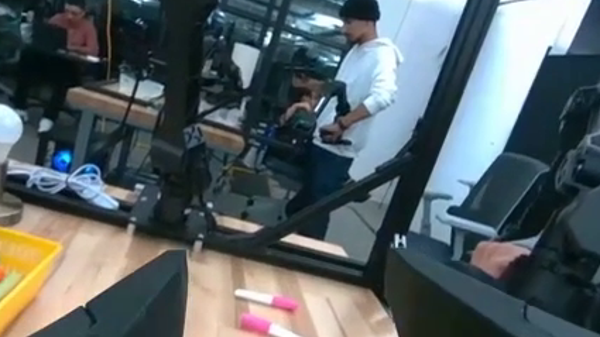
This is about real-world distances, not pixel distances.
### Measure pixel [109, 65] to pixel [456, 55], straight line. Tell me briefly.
Approximately 365.5 centimetres.

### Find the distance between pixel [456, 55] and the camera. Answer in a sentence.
I'd estimate 73.7 centimetres.

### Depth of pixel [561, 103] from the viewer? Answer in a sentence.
I'd say 266.2 centimetres.

